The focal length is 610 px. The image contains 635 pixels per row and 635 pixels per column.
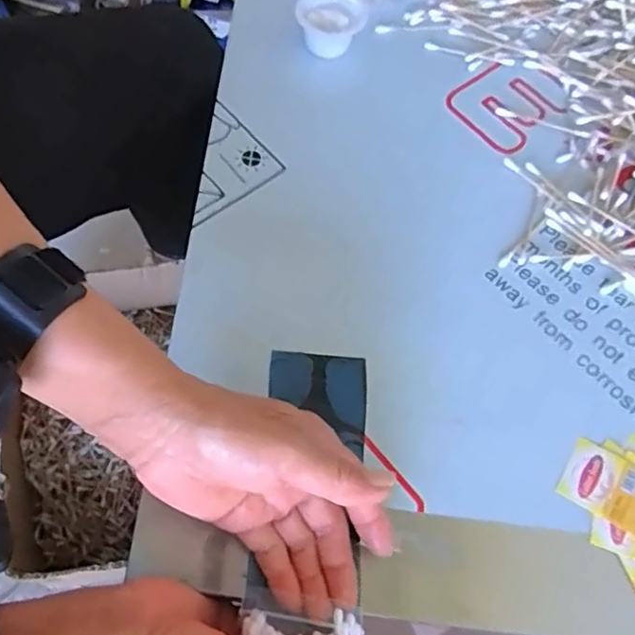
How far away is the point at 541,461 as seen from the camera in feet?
1.236

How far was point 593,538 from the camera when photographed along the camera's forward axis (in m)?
0.361

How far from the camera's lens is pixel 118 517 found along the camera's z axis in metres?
0.686

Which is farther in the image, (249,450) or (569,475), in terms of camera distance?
(569,475)

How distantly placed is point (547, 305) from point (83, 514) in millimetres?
549

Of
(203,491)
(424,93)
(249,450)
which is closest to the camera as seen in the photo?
(249,450)

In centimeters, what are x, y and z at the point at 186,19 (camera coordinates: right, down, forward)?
(-10.6, -23.9, 49.4)

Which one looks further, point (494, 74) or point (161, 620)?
point (494, 74)

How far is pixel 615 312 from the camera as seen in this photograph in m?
0.426

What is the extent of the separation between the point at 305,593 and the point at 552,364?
0.699 ft

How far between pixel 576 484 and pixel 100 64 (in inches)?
19.61

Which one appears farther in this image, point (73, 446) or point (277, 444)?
point (73, 446)

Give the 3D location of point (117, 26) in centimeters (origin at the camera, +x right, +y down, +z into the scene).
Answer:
(-16.9, -24.5, 51.1)

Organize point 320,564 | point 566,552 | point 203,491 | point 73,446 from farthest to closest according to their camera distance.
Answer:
point 73,446 > point 566,552 > point 320,564 > point 203,491

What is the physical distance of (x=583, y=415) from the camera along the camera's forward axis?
390 millimetres

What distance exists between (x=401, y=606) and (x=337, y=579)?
44mm

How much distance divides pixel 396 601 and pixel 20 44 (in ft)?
1.764

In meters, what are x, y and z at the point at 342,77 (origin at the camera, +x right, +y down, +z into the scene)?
(0.018, -0.189, 0.496)

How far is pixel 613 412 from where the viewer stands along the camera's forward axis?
0.395 meters

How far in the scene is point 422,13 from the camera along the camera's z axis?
1.709 feet

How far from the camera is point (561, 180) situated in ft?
1.522

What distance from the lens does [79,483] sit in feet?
2.232

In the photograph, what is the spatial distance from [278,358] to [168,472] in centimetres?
12.4
